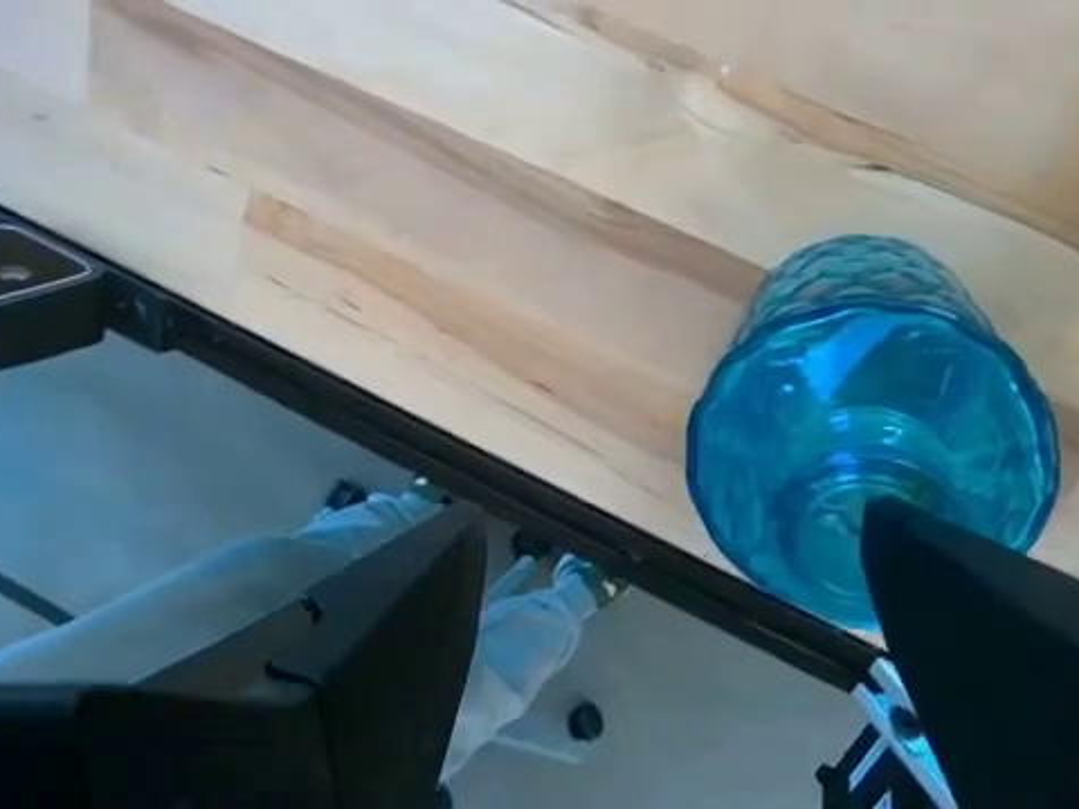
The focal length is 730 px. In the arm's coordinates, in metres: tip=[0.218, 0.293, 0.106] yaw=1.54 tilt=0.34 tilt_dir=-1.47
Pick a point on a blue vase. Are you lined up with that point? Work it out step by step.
Blue vase: pixel (871, 428)
Spot straight below the gripper: (708, 470)
Gap right in the picture ≈ 0.026 m
Gap up in the picture ≈ 0.013 m
Picture right, in the arm's axes = (cos(yaw), sin(yaw)) = (cos(1.54), sin(1.54)) = (0.031, 1.000)
Picture up, in the arm's axes = (-sin(yaw), cos(yaw)) = (-1.000, 0.031)
Move = gap right · picture right + gap up · picture up = 0.026 · (0.031, 1.000) + 0.013 · (-1.000, 0.031) = (-0.012, 0.026) m
Target = tip + move = (0.218, 0.293) + (-0.012, 0.026) = (0.206, 0.319) m
Distance to move = √((-0.012)² + 0.026²) = 0.029 m
Lined up (within 0.02 m)? 0.029 ≥ 0.02, so no
